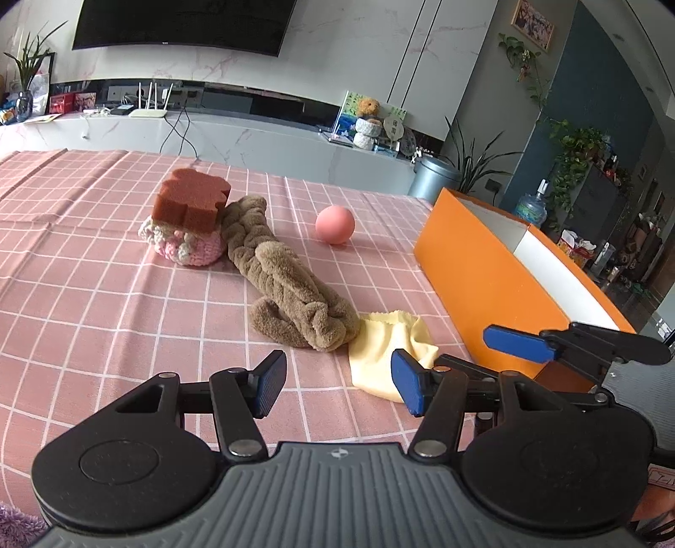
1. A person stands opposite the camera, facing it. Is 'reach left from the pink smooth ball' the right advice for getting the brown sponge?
no
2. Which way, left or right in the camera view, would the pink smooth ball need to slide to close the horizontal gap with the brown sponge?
left
